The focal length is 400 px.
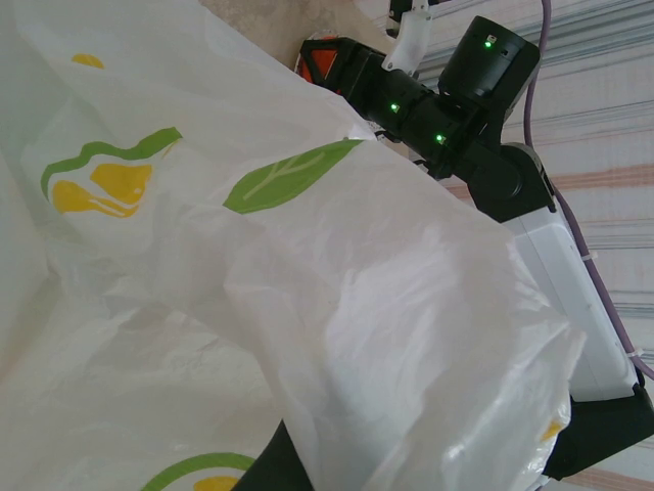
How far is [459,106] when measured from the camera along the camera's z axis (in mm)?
353

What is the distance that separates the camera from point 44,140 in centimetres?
23.7

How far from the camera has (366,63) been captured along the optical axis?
0.385m

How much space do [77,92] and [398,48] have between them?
0.283 metres

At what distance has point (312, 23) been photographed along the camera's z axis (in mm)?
503

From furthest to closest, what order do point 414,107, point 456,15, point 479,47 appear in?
1. point 456,15
2. point 414,107
3. point 479,47

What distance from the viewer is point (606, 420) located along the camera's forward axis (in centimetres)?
33.3

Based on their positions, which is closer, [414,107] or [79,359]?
[79,359]

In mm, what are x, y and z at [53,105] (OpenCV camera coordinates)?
(-165, -84, 241)

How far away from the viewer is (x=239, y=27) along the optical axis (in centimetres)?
38.9

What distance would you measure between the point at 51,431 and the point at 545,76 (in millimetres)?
842

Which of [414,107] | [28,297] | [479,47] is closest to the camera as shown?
[28,297]

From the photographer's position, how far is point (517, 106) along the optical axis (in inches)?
28.98

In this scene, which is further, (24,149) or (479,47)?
(479,47)

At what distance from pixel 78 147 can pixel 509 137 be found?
2.385 ft

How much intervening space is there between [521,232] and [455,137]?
10.0 cm

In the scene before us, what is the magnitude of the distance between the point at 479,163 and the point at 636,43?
1.769 ft

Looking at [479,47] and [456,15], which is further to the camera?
[456,15]

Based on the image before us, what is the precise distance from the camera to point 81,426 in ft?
0.767

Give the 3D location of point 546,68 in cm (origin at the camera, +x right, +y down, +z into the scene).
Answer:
(40.1, -31.4, 70.8)

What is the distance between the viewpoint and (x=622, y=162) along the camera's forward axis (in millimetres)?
661

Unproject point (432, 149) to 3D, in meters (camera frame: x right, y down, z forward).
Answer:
(0.100, -0.085, 0.363)

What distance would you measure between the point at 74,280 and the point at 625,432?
0.436 metres
